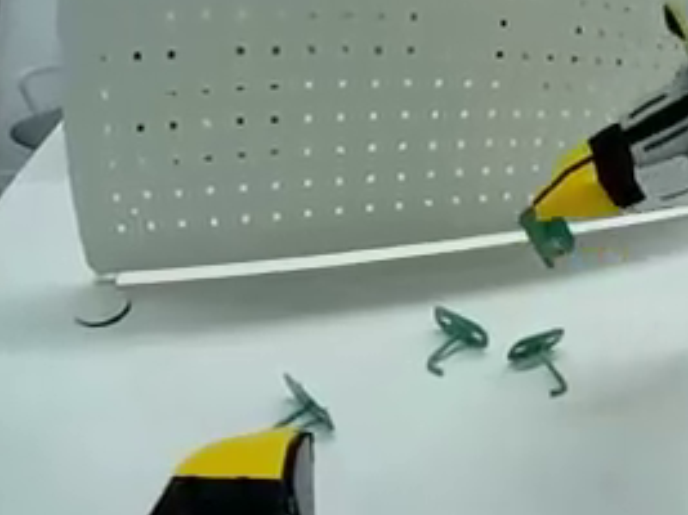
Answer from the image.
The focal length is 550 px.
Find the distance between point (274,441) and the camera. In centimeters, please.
11.1

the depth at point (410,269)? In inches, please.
18.1

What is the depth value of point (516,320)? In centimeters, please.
39.0

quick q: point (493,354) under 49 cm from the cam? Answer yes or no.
yes

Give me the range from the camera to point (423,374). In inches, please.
13.6

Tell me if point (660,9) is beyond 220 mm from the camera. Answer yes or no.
yes

